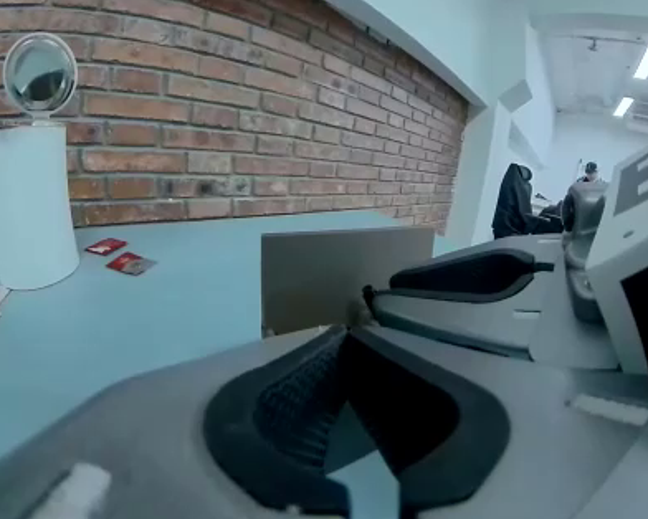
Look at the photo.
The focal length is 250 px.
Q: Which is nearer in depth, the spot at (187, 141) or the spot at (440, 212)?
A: spot at (187, 141)
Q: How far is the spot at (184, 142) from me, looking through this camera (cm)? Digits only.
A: 49.4
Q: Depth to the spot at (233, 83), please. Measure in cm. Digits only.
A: 49.4
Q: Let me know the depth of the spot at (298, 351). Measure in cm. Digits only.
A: 9.1
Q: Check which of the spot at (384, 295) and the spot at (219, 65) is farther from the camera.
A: spot at (219, 65)
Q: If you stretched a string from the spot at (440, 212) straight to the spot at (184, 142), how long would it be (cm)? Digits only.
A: 140.8
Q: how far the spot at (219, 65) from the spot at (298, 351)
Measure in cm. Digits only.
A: 64.7
